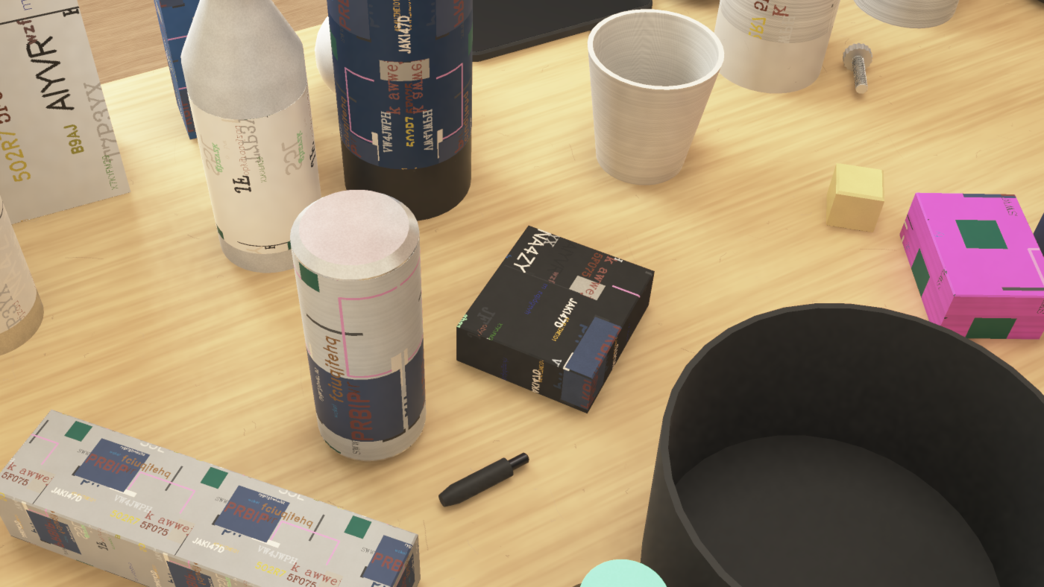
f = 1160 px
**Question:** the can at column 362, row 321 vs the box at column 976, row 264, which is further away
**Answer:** The box

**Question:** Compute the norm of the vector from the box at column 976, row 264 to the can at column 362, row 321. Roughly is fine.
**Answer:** About 13 inches

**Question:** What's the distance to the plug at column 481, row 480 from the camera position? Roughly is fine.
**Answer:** About 21 inches

